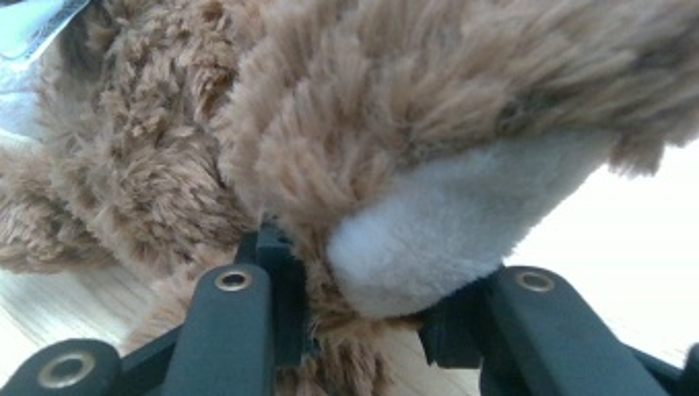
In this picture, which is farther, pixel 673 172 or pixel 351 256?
pixel 673 172

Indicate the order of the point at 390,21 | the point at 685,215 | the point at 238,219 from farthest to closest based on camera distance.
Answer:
the point at 685,215
the point at 238,219
the point at 390,21

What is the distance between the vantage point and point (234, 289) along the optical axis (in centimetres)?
7.0

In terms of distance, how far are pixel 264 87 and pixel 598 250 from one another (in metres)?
0.139

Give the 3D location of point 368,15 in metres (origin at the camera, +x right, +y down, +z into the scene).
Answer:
(0.003, -0.026, 0.063)

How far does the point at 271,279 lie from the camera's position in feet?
0.263

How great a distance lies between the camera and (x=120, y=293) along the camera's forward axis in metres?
0.182

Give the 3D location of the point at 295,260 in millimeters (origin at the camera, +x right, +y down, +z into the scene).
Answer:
(-10, 11, 81)

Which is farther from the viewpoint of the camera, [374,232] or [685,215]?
[685,215]

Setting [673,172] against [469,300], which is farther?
[673,172]

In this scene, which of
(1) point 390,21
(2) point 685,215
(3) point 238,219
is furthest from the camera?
(2) point 685,215

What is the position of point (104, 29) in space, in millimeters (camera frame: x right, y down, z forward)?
(-72, -49, 125)

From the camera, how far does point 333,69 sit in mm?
67

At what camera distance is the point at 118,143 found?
0.417 ft

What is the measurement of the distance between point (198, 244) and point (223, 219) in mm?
10

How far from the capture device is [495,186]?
0.063 m

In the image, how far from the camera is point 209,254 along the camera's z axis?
103 mm

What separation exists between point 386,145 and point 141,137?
0.089 metres

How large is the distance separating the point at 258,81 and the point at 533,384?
6.1 centimetres

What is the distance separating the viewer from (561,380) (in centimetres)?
5.4

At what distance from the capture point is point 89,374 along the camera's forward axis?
5.4 centimetres

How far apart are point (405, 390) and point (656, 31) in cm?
11.8

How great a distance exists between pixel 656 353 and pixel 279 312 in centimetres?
11.9
